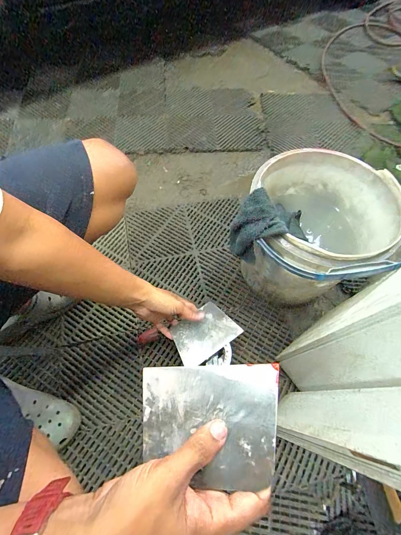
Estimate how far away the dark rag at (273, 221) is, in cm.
49.9
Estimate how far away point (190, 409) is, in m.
0.244
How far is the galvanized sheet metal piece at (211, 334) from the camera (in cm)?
56.6
